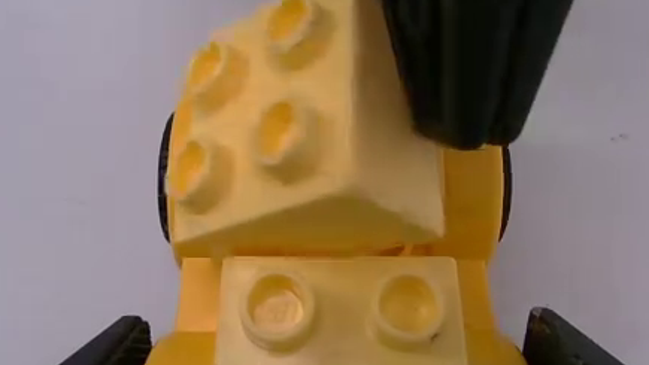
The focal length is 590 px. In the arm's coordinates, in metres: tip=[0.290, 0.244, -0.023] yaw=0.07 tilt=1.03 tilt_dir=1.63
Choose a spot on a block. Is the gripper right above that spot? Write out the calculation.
Block: pixel (278, 127)
Spot straight below the gripper: (335, 346)
Offset right in the picture ≈ -0.007 m
Offset up in the picture ≈ 0.017 m
Picture right, in the arm's axes = (cos(yaw), sin(yaw)) = (cos(0.07), sin(0.07)) = (0.998, 0.070)
Picture up, in the arm's axes = (-sin(yaw), cos(yaw)) = (-0.070, 0.998)
Move = offset right × picture right + offset up × picture up = -0.007 × (0.998, 0.070) + 0.017 × (-0.070, 0.998) = (-0.008, 0.016) m
New position = tip + move = (0.290, 0.244) + (-0.008, 0.016) = (0.282, 0.260) m
Distance to move = √((-0.008)² + 0.016²) = 0.018 m
Lined up (within 0.02 m)? 0.018 < 0.02, so yes
